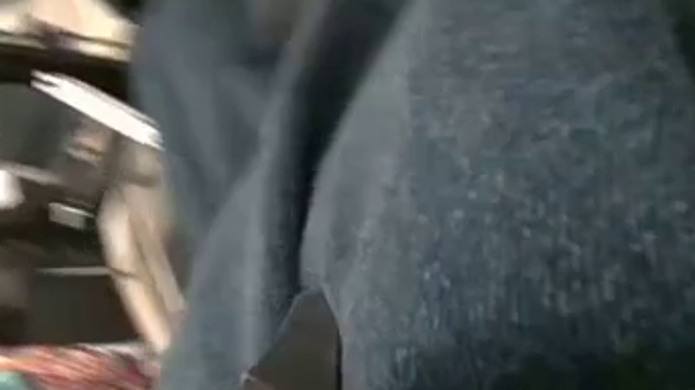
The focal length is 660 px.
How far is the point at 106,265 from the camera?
3.53 meters

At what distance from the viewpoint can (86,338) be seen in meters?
3.01

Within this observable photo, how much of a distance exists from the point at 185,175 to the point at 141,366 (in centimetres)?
266.4

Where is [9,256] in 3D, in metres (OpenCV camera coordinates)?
(-0.430, 0.079, 0.799)

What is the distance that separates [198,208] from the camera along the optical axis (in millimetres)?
497

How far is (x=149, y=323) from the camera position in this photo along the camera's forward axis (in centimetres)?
319.4

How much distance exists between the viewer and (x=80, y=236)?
2.833 feet

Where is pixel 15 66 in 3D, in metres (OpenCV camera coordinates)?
(-0.345, -0.134, 0.659)

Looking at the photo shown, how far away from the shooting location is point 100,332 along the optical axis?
307.1cm

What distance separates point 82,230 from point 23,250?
0.267 feet

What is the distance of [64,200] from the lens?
33.73 inches

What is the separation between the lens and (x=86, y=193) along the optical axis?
87.1cm

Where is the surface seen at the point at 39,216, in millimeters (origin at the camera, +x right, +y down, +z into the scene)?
(-400, 28, 823)

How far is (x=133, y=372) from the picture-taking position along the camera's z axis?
112.28 inches
